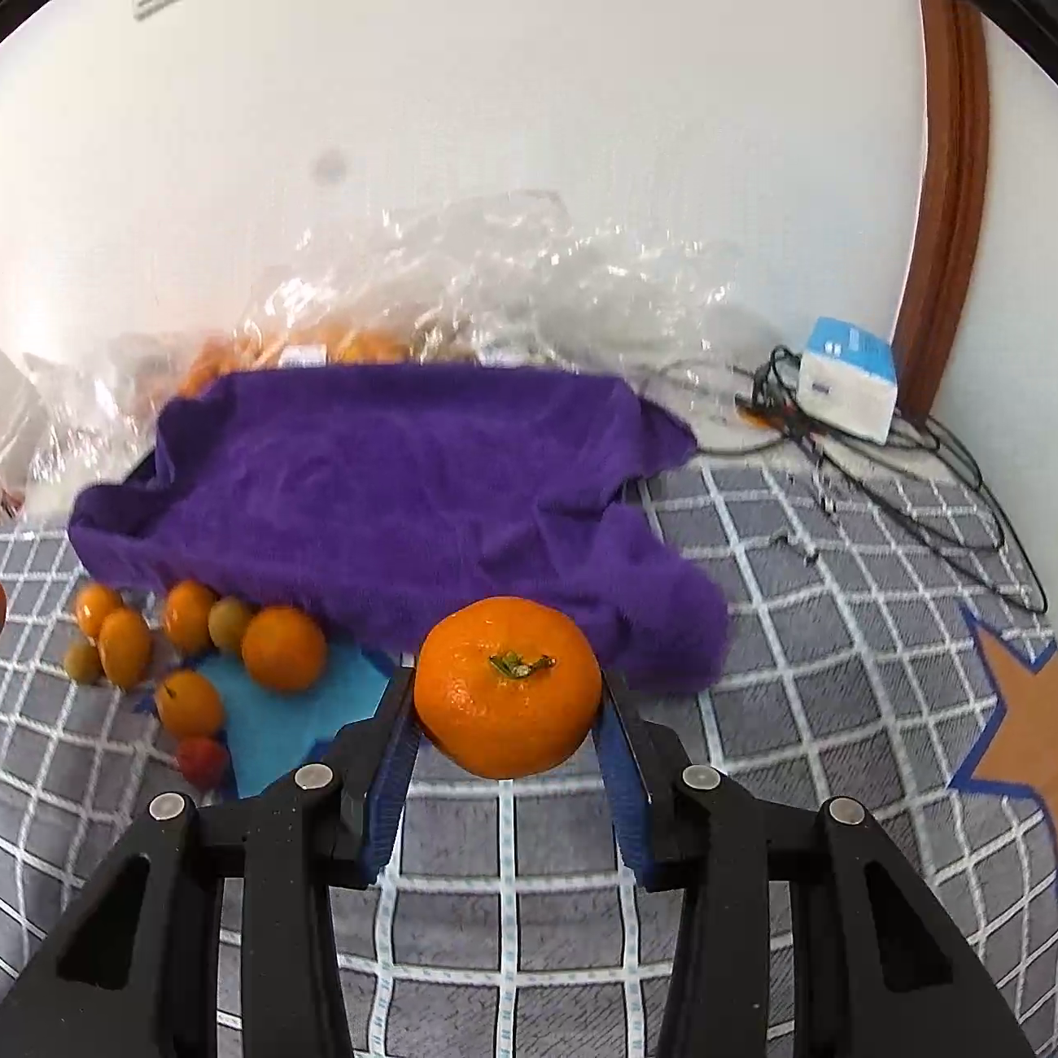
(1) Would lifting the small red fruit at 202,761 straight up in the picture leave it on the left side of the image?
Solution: yes
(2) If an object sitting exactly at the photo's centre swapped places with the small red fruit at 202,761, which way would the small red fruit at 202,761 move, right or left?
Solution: right
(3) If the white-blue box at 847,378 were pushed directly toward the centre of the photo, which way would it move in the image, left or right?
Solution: left
